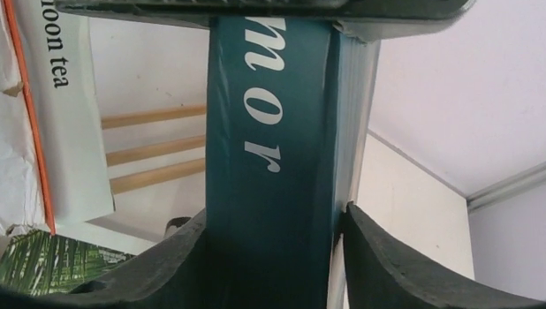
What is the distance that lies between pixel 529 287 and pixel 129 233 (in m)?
0.70

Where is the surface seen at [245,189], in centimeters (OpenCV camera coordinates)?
(-0.8, 1.0, 11.0)

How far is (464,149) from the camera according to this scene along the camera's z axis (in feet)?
2.56

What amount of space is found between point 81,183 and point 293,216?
0.22 m

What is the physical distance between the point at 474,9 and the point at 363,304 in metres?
0.60

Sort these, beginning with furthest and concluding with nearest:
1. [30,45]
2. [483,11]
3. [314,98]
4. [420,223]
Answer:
1. [420,223]
2. [483,11]
3. [30,45]
4. [314,98]

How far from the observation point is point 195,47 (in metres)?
0.62

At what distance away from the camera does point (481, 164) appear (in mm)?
799

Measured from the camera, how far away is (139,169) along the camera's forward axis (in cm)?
45.4

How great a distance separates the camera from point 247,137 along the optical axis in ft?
0.35

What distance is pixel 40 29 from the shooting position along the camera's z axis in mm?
233

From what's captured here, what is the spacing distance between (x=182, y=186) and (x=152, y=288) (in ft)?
1.40

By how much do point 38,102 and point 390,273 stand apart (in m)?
0.24

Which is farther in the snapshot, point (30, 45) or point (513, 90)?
point (513, 90)

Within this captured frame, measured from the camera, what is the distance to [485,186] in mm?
846

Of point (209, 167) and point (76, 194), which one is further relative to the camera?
point (76, 194)

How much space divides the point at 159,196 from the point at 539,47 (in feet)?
2.00

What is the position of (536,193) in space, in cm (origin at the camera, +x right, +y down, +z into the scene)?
(54.8, 8.1, 76.4)

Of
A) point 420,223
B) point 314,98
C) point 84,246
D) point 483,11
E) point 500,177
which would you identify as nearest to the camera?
point 314,98

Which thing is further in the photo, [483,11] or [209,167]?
[483,11]

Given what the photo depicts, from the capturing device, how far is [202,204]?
491 mm

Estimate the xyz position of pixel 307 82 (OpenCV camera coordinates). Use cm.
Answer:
(0.9, -1.9, 10.1)

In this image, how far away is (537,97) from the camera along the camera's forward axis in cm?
65.1
